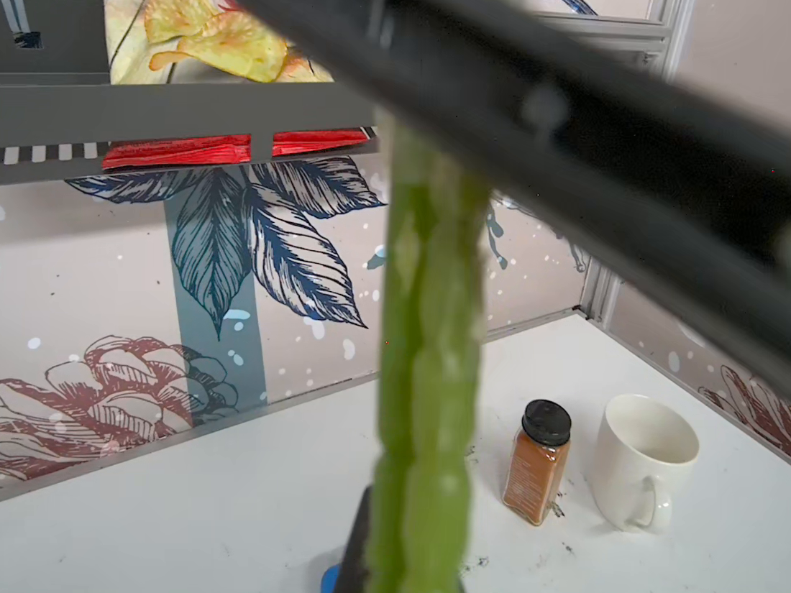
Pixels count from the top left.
Query: Could you tell me whether the brown jar would fit into a gap 96 mm wide?
Result: Yes
Query: Say the depth of the brown jar. (in millimetres)
Result: 441
Query: What is the length of the brown jar at its widest or tallest, whichever is longer? (in millimetres)
Result: 114
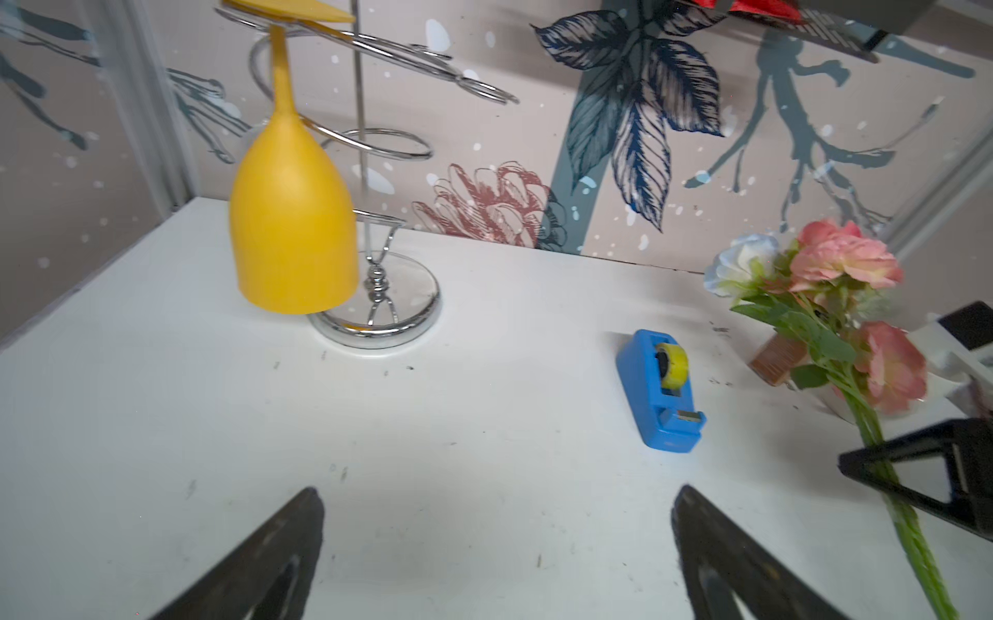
Query: Could you tell me whether the blue plastic tape dispenser would fit into a gap 100 mm wide?
Result: Yes
Query: Say the depth of the bouquet. (in millimetres)
Result: 319
